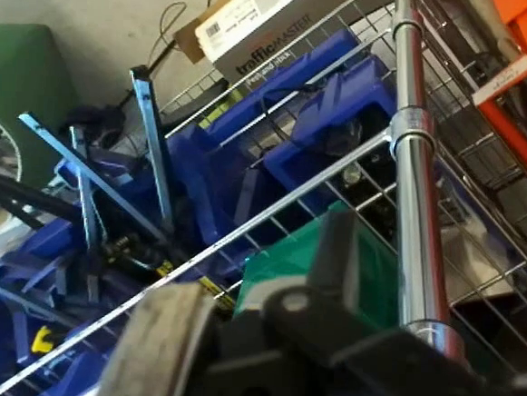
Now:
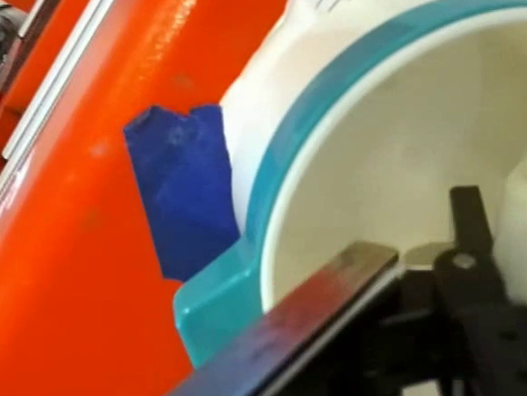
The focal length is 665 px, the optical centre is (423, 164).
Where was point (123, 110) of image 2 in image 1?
out of view
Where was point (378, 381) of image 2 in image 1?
on the gripper
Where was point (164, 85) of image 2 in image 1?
out of view
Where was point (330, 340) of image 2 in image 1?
on the gripper
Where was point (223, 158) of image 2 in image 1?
out of view
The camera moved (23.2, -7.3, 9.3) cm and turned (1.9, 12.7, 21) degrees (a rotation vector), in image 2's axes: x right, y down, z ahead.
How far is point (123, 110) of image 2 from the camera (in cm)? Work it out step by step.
Same point in image 1: out of view, so can't triangulate
Estimated depth ≈ 18.7 cm
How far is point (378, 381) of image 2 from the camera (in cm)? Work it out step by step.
Same point in image 1: it moves with the camera, so can't triangulate
Estimated depth ≈ 11.8 cm
